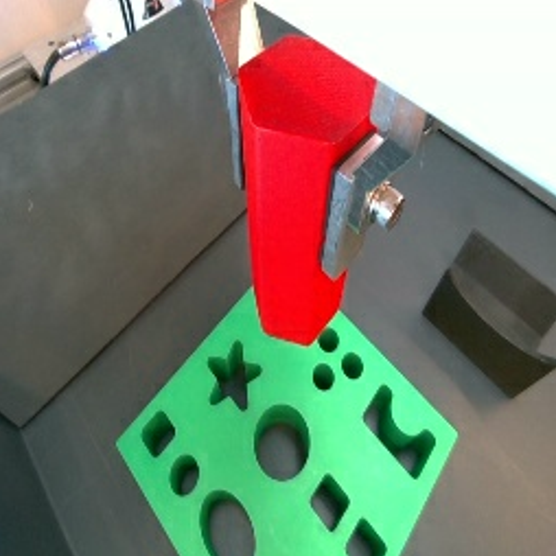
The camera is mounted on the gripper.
Query: Can you tell how far the spot at (318, 167) is from the camera?
Result: around 11.5 cm
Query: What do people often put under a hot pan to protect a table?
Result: A trivet
Query: What's the depth of the spot at (112, 156) in this frame?
Result: around 38.3 cm
Query: Is the spot at (136, 180) out past 24 cm from the camera? (Y/N)
Result: Y
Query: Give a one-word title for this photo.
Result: Gripper
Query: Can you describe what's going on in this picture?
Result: A metal gripper is holding a red, many-sided block above a green board with cutouts of various shapes, including a star and circles. The board sits on a dark grey surface with a dark grey panel to the left. A dark block with a curved face lies off to the right.
Query: From this vantage point, how far off is the green board at pixel (272, 513)?
Result: around 29.0 cm
